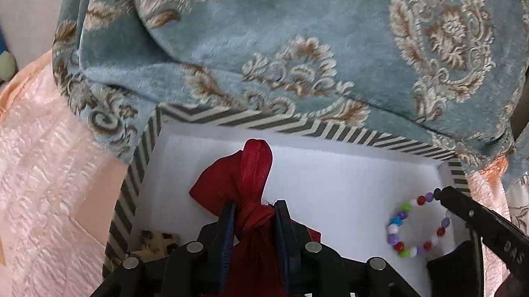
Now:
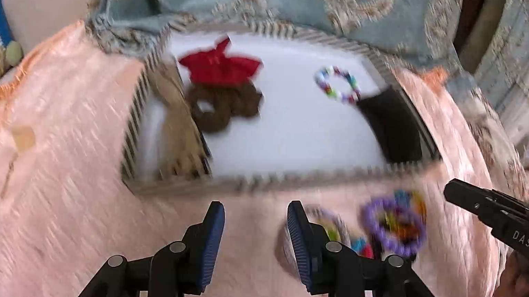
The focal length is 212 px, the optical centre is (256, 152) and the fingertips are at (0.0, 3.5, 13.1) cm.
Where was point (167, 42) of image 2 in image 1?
[160, 138]
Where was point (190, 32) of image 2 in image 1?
[199, 123]
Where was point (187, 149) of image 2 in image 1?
out of view
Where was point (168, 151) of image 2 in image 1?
out of view
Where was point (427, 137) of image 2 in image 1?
out of view
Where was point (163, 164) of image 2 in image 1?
out of view
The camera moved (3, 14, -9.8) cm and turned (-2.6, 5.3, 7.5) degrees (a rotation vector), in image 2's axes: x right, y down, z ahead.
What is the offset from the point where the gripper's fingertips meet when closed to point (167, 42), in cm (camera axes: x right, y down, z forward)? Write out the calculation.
Match in image 1: (160, 138)
Lens distortion: too large to triangulate
Estimated depth ~ 23.2 cm
Right of the camera ~ -11.5 cm
Down from the camera ~ -14.2 cm
From the fingertips = (right, down, depth) - fingertips = (-11.5, -14.2, 23.2) - (0.0, 3.5, 13.1) = (-11.5, -17.7, 10.1) cm
Between the fingers? no
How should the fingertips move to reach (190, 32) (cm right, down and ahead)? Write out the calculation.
Match in image 1: (199, 123)
Lens distortion: too large to triangulate
Estimated depth ~ 24.6 cm
Right of the camera ~ -9.0 cm
Down from the camera ~ -16.3 cm
From the fingertips = (right, down, depth) - fingertips = (-9.0, -16.3, 24.6) - (0.0, 3.5, 13.1) = (-9.0, -19.8, 11.5) cm
Between the fingers? no
